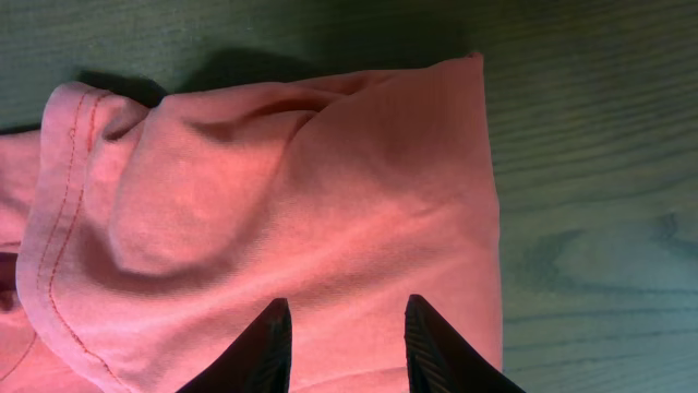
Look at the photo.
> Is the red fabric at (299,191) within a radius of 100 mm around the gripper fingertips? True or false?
True.
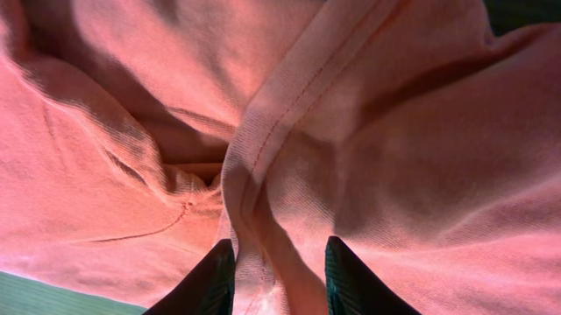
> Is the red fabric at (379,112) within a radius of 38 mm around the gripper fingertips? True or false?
False.
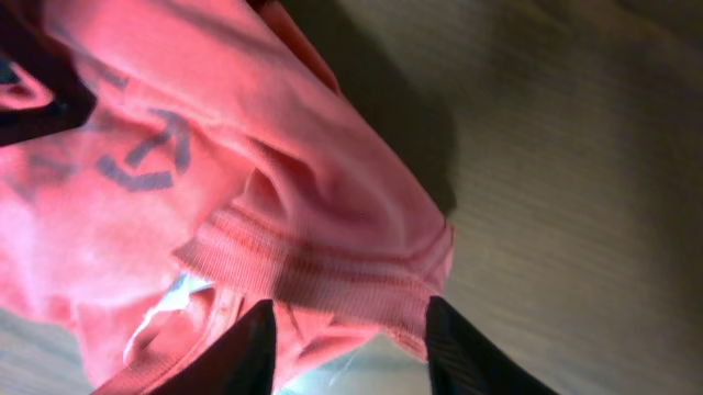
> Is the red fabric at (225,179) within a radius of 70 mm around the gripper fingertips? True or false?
False.
